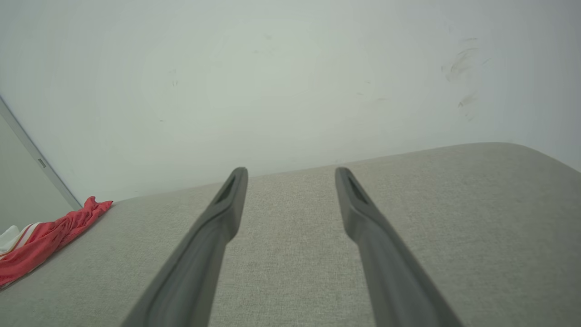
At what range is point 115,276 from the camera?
1.060 ft

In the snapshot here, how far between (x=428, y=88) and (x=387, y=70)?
0.378 ft

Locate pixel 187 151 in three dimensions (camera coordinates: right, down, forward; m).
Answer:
(-0.340, -0.033, 0.737)

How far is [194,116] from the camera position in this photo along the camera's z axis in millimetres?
677

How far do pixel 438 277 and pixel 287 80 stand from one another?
52.6 centimetres

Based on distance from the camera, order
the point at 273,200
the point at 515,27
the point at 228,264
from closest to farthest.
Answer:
the point at 228,264 → the point at 273,200 → the point at 515,27

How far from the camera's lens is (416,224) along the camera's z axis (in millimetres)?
270

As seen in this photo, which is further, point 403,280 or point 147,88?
point 147,88

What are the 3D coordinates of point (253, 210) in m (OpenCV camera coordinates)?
(-0.063, 0.085, 0.382)

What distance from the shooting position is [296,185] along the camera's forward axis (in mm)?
425

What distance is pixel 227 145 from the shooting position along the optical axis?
0.705 meters

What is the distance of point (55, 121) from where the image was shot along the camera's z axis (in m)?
0.765

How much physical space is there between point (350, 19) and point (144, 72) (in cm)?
58.6

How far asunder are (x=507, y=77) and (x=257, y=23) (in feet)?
2.051

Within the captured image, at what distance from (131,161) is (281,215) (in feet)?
2.364

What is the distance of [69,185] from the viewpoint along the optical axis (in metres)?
0.906

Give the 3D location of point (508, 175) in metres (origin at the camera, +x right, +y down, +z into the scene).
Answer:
(0.321, 0.021, 0.311)

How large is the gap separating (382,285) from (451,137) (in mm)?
684

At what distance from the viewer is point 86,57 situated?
25.36 inches

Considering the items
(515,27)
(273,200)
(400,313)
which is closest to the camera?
(400,313)

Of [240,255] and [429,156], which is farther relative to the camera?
[429,156]

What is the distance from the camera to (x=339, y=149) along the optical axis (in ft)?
2.157

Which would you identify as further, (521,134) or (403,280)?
(521,134)
